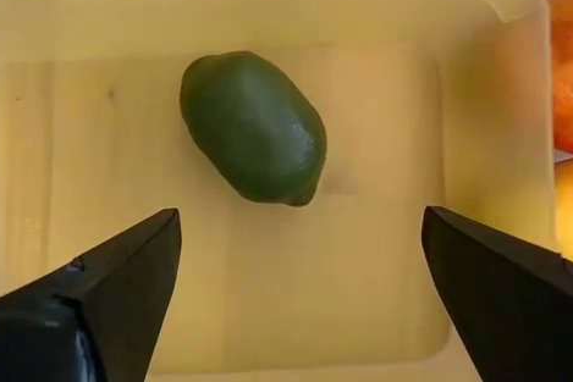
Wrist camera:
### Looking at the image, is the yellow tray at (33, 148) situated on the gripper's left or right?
left

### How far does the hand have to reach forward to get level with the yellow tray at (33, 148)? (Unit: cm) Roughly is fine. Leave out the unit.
10

